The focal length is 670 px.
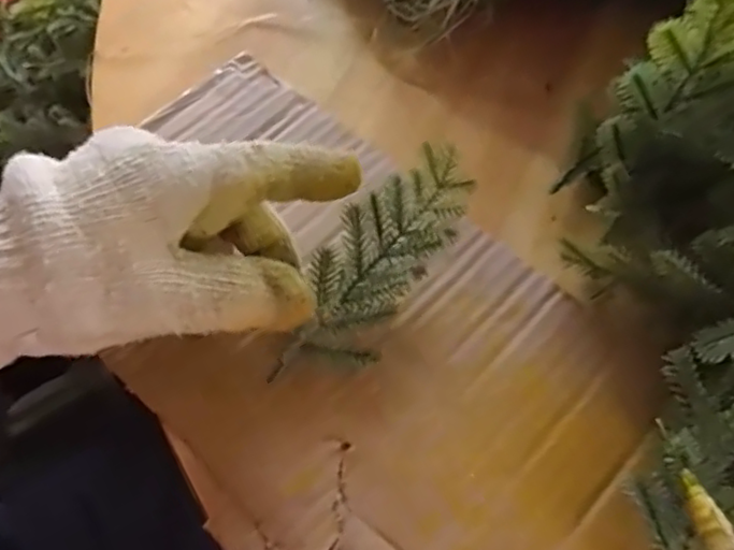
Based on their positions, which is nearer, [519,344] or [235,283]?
[235,283]

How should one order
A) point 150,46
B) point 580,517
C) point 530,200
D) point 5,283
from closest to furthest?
point 5,283
point 580,517
point 530,200
point 150,46

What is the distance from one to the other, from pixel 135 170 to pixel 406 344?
0.456ft

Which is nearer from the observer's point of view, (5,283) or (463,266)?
(5,283)

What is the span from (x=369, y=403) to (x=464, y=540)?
6.8cm

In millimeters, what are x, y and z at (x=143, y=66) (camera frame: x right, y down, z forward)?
(-132, -124, 394)

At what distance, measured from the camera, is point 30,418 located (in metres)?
0.552

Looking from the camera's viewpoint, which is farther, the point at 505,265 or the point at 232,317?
the point at 505,265

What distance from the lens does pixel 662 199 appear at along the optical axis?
0.292 meters

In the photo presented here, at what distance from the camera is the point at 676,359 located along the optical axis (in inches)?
10.18

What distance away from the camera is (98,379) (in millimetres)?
563

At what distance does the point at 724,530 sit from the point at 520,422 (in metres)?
0.103

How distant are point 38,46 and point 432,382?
509 millimetres

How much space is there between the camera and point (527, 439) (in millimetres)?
283

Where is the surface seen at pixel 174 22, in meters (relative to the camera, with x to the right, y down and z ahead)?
(-0.118, -0.155, 0.410)

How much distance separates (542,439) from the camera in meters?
0.284

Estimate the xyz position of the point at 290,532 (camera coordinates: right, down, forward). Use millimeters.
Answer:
(-31, 104, 271)

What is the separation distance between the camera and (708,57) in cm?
26.6

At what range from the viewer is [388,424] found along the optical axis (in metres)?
0.286

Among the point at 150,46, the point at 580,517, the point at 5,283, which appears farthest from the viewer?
the point at 150,46

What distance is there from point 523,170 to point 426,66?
8.7 cm

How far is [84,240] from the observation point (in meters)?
0.229

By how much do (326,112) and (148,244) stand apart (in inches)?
6.38
